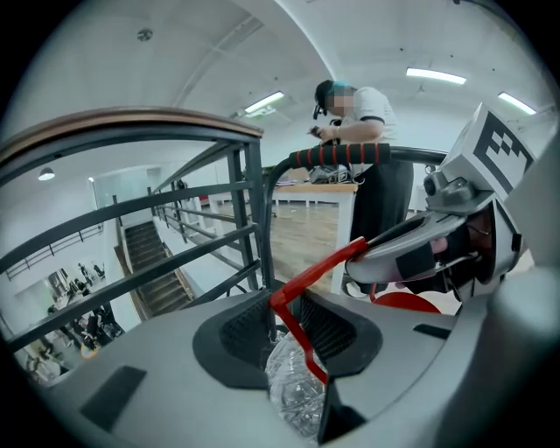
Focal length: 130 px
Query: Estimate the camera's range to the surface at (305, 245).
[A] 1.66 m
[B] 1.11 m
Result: A
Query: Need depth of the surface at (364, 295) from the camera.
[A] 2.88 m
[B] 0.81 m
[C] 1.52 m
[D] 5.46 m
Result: B
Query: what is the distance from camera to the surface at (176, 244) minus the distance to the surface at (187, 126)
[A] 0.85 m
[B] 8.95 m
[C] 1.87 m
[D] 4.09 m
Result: C
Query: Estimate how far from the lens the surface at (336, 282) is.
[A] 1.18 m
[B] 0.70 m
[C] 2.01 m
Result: B
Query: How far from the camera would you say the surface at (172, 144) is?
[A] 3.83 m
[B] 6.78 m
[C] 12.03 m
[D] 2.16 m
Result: A
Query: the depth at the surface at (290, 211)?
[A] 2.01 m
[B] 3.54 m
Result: B
